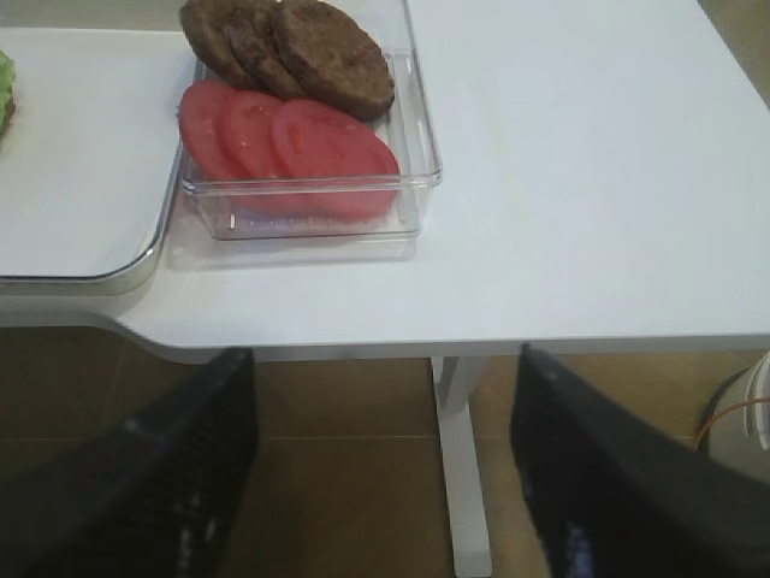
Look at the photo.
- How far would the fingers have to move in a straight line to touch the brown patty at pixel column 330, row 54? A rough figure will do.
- Around 12 inches.
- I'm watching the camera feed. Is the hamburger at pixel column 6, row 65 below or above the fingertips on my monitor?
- Above.
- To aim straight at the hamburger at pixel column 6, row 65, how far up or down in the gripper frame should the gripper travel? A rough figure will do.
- Up 2 inches.
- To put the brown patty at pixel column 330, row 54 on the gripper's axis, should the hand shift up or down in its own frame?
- Up.
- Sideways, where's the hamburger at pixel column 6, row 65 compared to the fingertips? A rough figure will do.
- Left 9 inches.
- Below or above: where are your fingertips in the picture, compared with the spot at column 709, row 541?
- Above.
